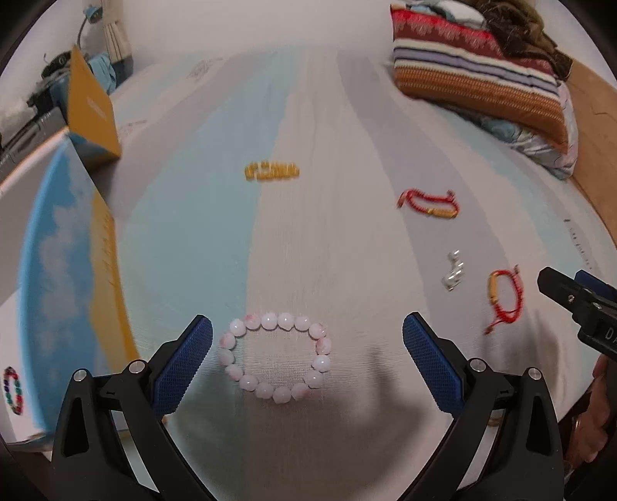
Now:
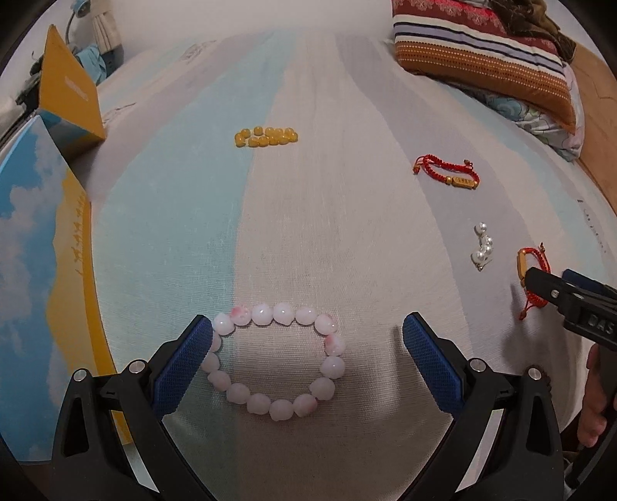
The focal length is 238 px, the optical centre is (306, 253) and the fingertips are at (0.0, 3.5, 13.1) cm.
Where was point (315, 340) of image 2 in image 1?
[309, 342]
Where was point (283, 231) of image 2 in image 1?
[286, 255]
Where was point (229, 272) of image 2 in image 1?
[242, 286]
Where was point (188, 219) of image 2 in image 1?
[206, 241]
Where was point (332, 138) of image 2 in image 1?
[329, 172]
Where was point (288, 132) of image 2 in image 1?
[291, 167]
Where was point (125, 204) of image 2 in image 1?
[147, 223]
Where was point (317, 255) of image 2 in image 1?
[312, 276]
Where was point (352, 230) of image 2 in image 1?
[341, 256]
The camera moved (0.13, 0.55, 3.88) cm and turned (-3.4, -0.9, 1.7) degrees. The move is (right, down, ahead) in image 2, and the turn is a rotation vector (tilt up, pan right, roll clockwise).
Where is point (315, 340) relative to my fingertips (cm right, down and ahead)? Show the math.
Match in image 1: (309, 342)
Lens distortion: too large to triangulate
Estimated depth: about 12.0 cm
Right of the camera: about 0.5 cm
Down from the camera: about 4.6 cm
From the fingertips = (right, down, depth) - fingertips = (0.5, 4.6, 12.0) - (0.0, 3.5, 13.1) = (0.5, 1.1, -1.1) cm
Between the fingers? yes
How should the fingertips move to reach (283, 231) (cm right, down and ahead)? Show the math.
Match in image 1: (286, 255)
Lens distortion: too large to triangulate
Estimated depth: about 15.5 cm
Right of the camera = (x - centre x) * depth / focal length = (283 - 306) * 15.5 / 238 = -1.5 cm
Down from the camera = (y - centre y) * depth / focal length = (231 - 253) * 15.5 / 238 = -1.4 cm
From the fingertips = (right, down, depth) - fingertips = (-1.5, -1.4, 15.5) - (0.0, 3.5, 13.1) = (-1.5, -4.9, 2.4) cm
Between the fingers? no
